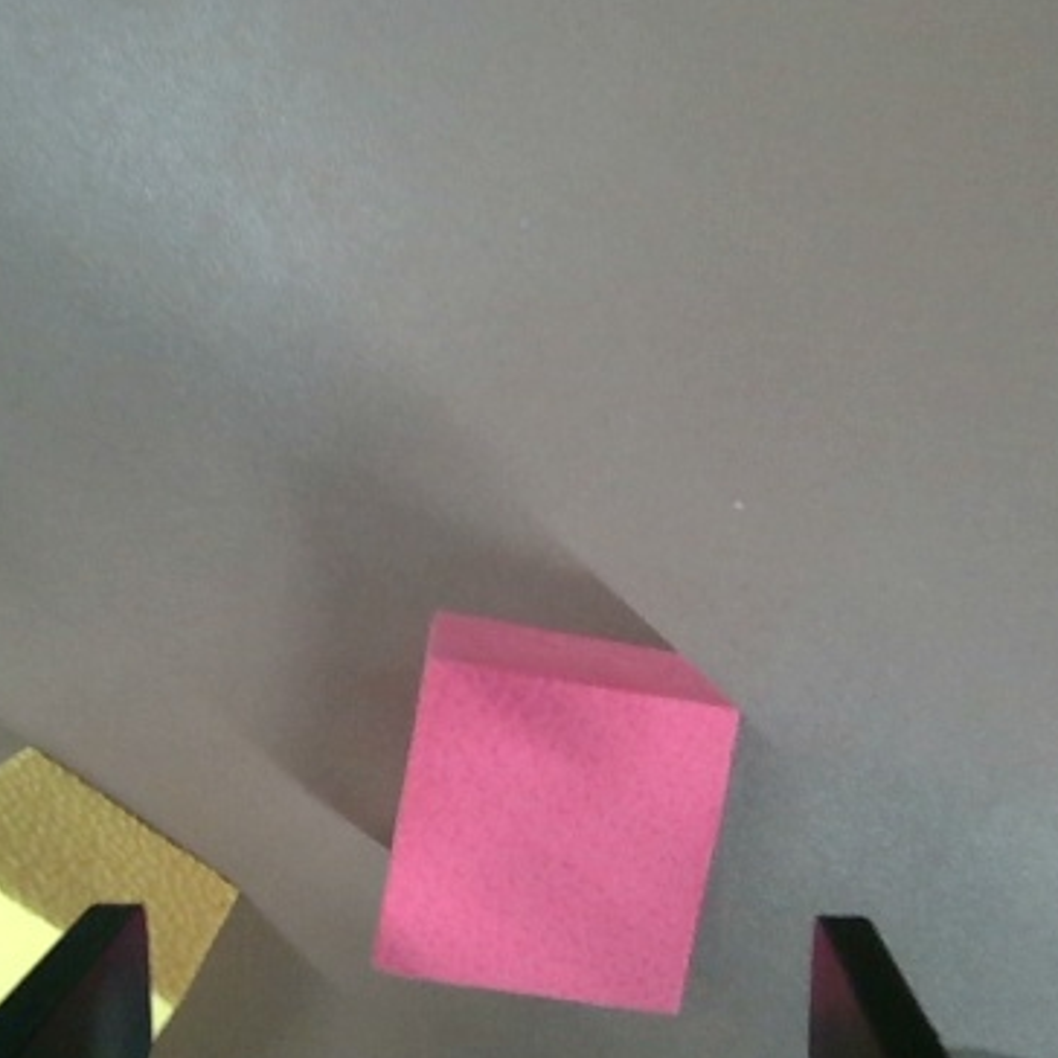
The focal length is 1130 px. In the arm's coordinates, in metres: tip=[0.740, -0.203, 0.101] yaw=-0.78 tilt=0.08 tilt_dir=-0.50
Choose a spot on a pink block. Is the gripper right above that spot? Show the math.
Pink block: pixel (559, 818)
Spot straight below the gripper: (478, 866)
Error right in the picture ≈ 0.016 m
Error up in the picture ≈ 0.008 m
Picture right, in the arm's axes = (cos(yaw), sin(yaw)) = (cos(-0.78), sin(-0.78)) = (0.711, -0.703)
Picture up, in the arm's axes = (-sin(yaw), cos(yaw)) = (0.703, 0.711)
Move = error right × picture right + error up × picture up = 0.016 × (0.711, -0.703) + 0.008 × (0.703, 0.711) = (0.017, -0.006) m
Goal = tip + move = (0.740, -0.203) + (0.017, -0.006) = (0.757, -0.209) m
Length of the move = √(0.017² + (-0.006)²) = 0.018 m
Lined up (within 0.02 m)? 0.018 < 0.02, so yes
